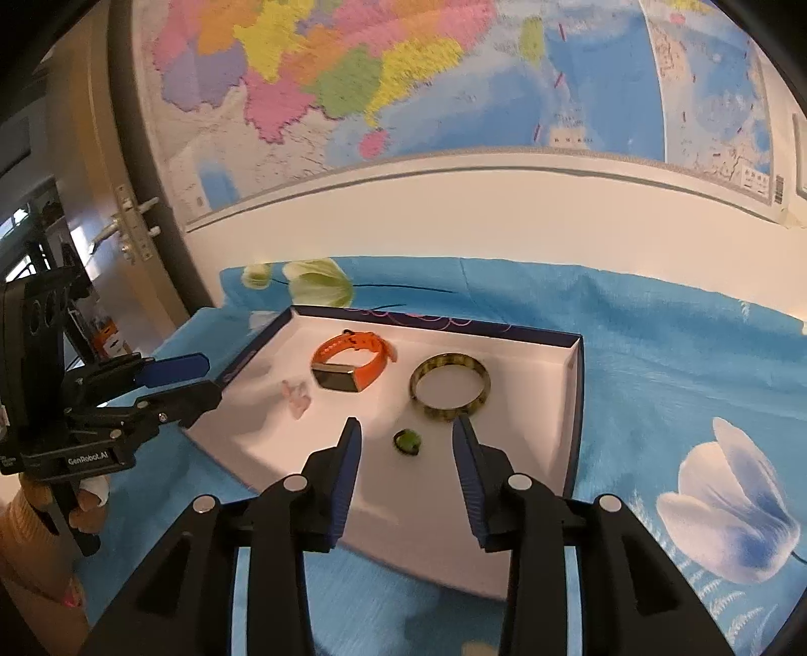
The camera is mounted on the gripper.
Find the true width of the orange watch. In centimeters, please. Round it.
Approximately 7 centimetres
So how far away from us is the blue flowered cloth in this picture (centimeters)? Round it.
Approximately 16 centimetres
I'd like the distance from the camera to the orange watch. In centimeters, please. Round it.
Approximately 24 centimetres
